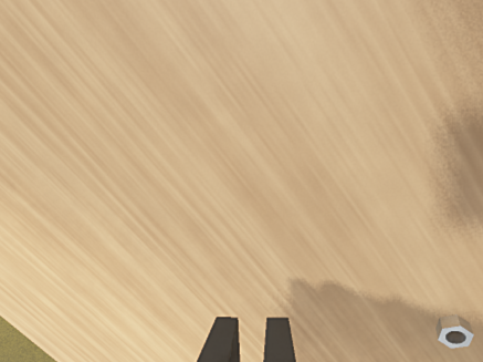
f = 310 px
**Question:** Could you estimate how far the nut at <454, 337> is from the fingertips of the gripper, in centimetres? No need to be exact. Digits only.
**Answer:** 10

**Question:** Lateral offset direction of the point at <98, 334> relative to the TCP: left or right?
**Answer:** left

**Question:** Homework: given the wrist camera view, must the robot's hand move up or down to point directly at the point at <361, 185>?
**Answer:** up

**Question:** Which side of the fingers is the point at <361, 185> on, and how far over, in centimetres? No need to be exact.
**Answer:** 4 to the right

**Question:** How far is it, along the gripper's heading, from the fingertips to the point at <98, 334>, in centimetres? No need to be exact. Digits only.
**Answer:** 9

